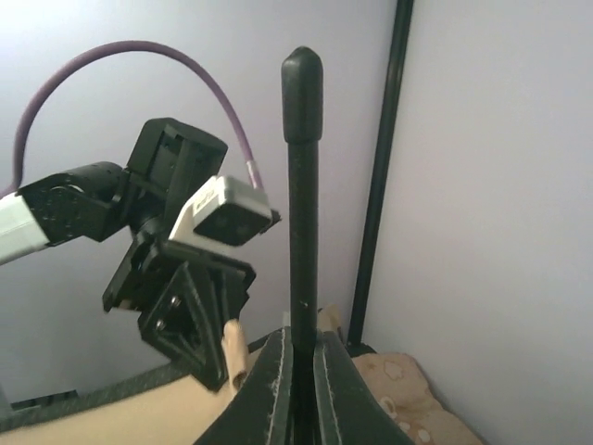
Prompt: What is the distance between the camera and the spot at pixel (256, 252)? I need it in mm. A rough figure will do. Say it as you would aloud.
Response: Eight hundred seventy-nine millimetres.

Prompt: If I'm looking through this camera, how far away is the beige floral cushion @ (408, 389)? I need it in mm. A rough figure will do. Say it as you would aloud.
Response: Seven hundred forty-three millimetres.

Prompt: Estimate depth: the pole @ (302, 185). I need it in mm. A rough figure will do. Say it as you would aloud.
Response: Seventy-five millimetres.

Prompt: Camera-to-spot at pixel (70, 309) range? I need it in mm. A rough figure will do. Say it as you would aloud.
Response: Seven hundred thirty-five millimetres.

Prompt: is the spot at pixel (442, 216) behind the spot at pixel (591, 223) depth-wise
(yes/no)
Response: Yes.

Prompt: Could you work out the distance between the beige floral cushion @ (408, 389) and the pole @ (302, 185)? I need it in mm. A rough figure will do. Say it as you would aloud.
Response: Seven hundred ninety millimetres.

